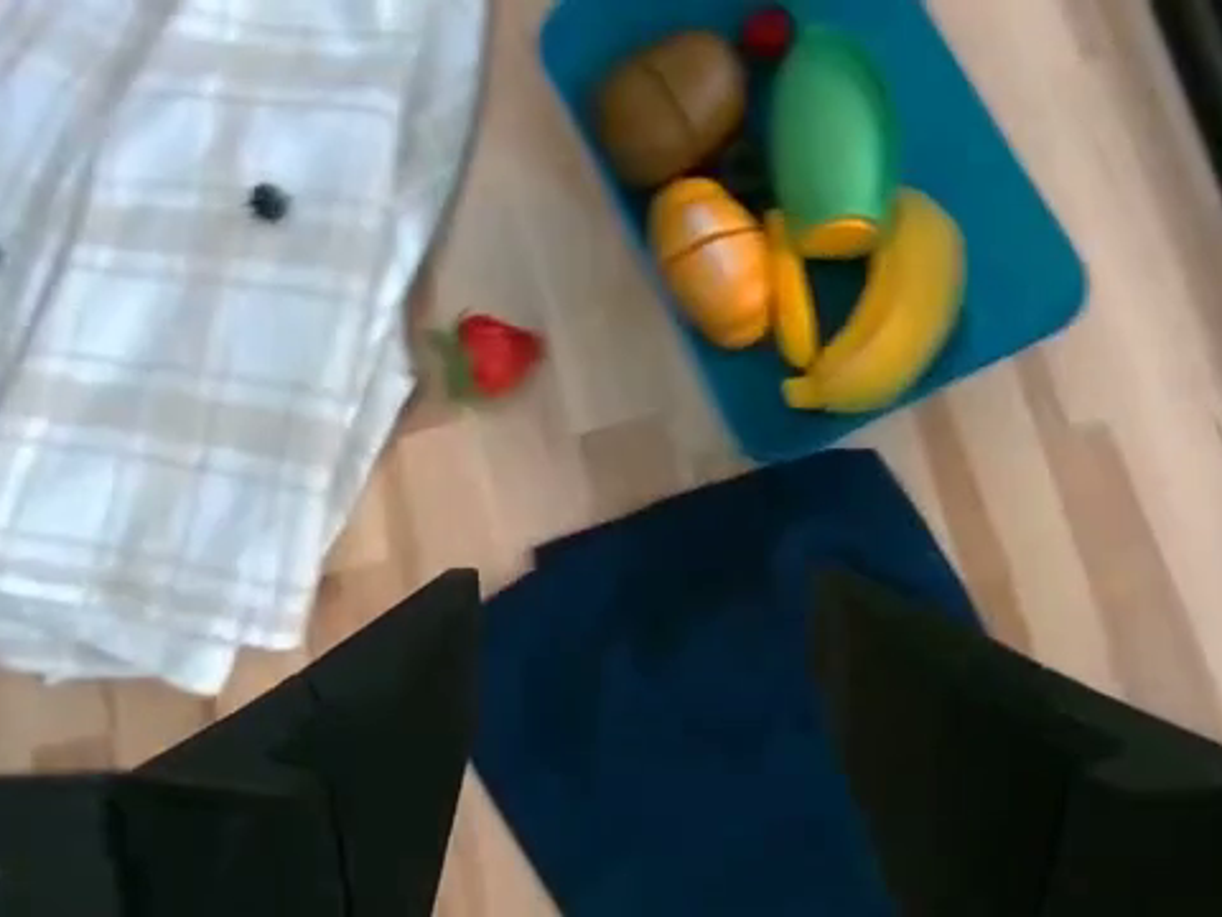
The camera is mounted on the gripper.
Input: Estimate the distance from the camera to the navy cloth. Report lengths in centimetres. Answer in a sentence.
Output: The depth at the navy cloth is 32.1 cm.
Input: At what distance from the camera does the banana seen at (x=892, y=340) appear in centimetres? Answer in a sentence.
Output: Looking through the camera, the banana seen at (x=892, y=340) is about 30.5 cm away.
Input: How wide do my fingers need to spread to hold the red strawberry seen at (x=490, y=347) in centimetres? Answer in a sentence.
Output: The red strawberry seen at (x=490, y=347) has a width of 4.2 cm.
